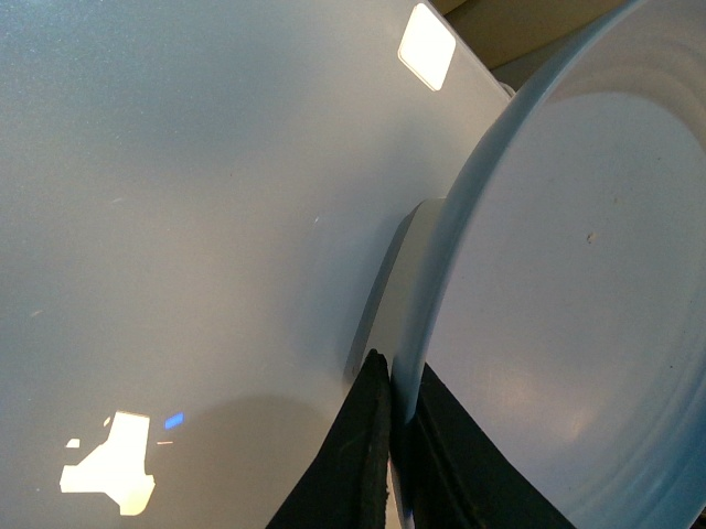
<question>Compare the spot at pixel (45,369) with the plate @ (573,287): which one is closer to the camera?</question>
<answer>The plate @ (573,287), I think.</answer>
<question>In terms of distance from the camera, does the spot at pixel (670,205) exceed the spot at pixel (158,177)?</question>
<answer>No.</answer>
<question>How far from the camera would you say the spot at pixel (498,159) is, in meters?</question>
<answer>Approximately 0.084 metres.</answer>
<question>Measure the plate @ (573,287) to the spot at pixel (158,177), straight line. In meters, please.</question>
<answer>My estimate is 0.314 metres.</answer>
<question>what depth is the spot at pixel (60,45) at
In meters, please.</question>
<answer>Approximately 0.304 metres.</answer>
